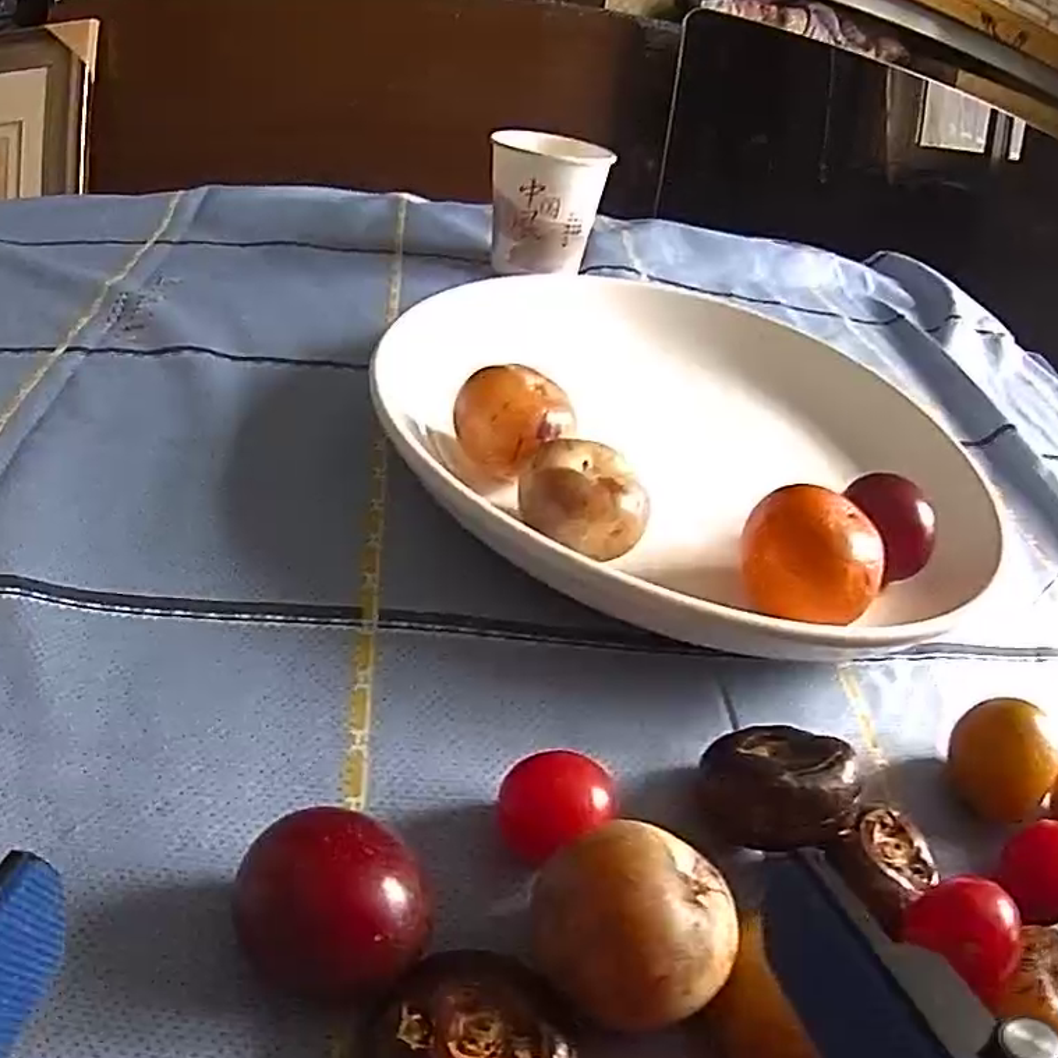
Query: A vertical line sweeps across the photo from right to left. Which does it reach last, the tan fruit at pixel (634, 922) or the brown chestnut-like fruit at pixel (474, 1044)?
Result: the brown chestnut-like fruit
Query: Which direction would be a mistaken instruction for sliding from the tan fruit at pixel (634, 922) over to the dark red plum in this image, left or right?
Result: right
Query: With 12 o'clock as straight ahead, which is closer to the direction of the dark red plum for a viewer at the camera looking where it looks: 9 o'clock or 3 o'clock?
Result: 9 o'clock
